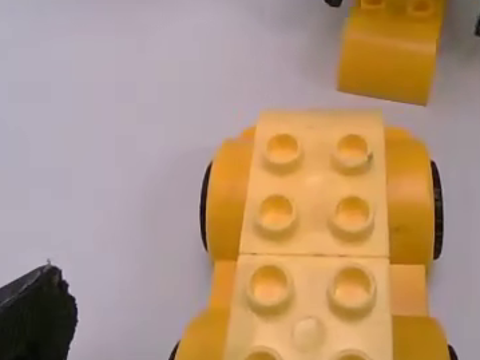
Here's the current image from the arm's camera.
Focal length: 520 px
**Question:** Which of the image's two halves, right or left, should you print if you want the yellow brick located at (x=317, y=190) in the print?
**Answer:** Right

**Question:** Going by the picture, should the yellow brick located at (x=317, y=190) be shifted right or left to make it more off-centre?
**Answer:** Right

